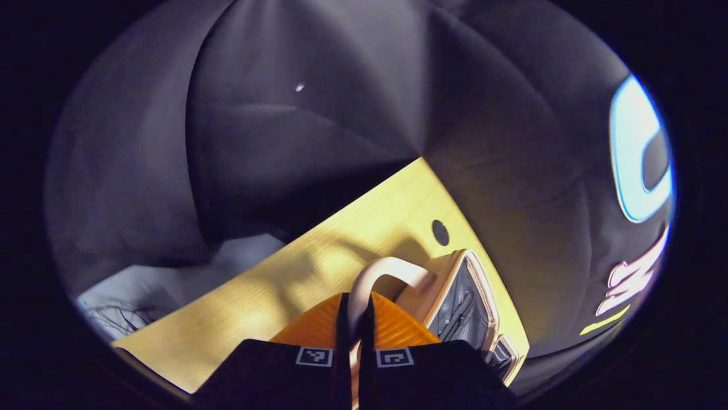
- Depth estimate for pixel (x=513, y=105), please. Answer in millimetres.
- 216 millimetres
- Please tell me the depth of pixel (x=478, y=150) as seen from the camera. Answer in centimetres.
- 30.7 centimetres
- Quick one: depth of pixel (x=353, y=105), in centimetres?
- 30.7 centimetres
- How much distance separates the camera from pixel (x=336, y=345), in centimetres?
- 7.3 centimetres
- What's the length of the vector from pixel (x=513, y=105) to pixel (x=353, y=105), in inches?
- 10.0 inches
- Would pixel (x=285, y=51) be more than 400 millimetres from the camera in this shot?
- No
